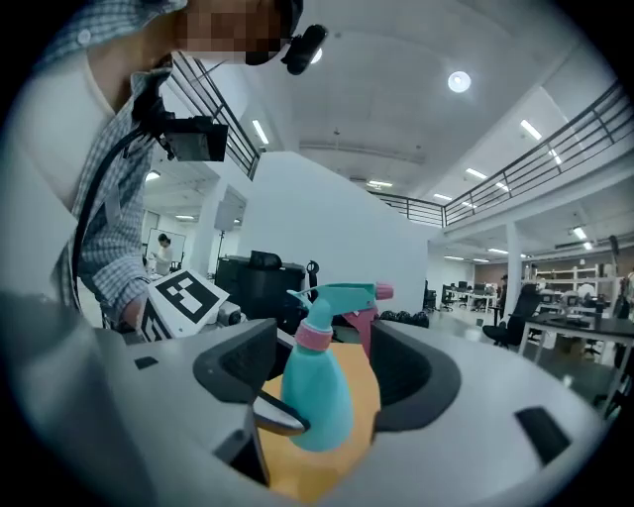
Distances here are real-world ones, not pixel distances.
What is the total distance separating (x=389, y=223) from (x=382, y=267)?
83.9 cm

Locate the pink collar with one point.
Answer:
(316, 338)

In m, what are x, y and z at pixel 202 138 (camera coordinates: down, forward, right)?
(-0.162, 0.152, -0.172)

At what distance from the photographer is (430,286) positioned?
4130 millimetres

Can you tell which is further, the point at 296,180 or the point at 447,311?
the point at 447,311

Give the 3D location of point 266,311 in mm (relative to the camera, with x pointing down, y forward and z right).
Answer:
(650, 1451, -571)

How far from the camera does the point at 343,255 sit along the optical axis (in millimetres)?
2541

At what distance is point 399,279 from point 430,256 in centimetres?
272.0

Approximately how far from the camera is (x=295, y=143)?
161.12 inches

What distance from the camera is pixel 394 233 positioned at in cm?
259.0

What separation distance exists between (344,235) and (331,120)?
128.79 inches

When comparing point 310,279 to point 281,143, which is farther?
point 281,143

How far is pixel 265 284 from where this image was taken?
1.422 meters

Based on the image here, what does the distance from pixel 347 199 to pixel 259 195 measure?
1.778 meters

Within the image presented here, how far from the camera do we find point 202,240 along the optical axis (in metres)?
2.114

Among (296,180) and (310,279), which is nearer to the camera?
(310,279)

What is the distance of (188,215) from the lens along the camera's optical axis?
3326mm

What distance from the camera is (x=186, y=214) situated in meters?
3.325
